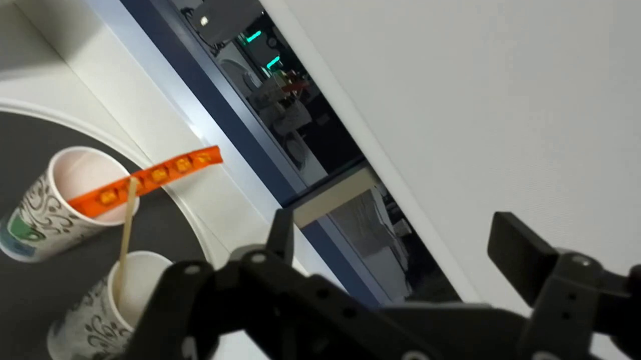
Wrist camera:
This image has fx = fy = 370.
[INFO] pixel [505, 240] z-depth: 14.9 cm
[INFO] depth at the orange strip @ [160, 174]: 40.8 cm
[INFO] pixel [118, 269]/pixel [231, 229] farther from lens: Pixel [231, 229]
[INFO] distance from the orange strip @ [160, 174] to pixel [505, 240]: 36.5 cm
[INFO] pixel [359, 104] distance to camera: 70.1 cm
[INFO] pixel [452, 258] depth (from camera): 79.6 cm
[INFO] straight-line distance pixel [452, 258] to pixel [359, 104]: 39.0 cm
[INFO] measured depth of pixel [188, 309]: 8.9 cm
